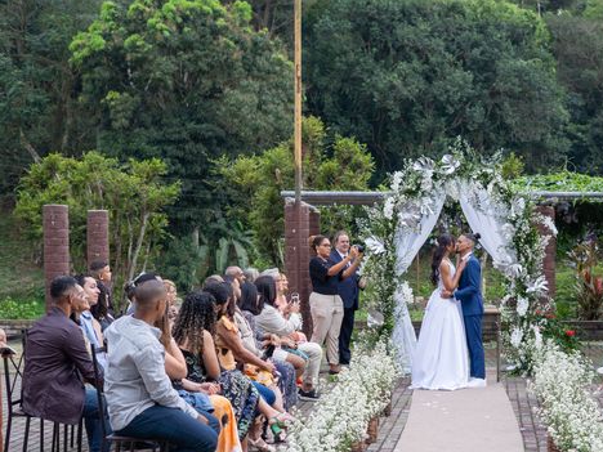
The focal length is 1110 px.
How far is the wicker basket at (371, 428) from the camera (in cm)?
962.5
